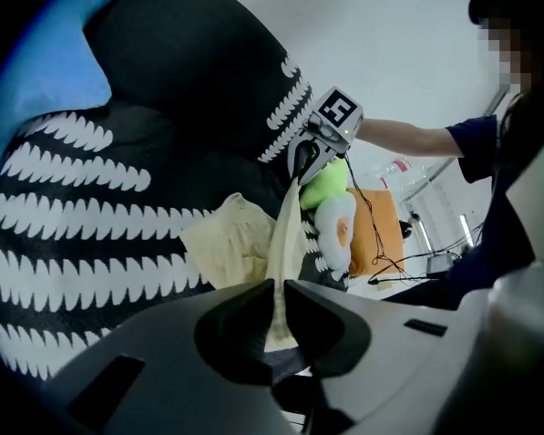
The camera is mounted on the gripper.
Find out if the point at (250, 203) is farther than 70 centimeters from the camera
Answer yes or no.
no

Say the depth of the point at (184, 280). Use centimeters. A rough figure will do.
15 centimeters

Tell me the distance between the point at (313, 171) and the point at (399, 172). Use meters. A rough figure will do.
1.22 meters

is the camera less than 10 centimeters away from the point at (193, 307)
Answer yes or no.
yes

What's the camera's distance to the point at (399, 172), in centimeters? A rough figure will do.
89 centimeters

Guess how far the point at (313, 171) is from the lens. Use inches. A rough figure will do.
11 inches

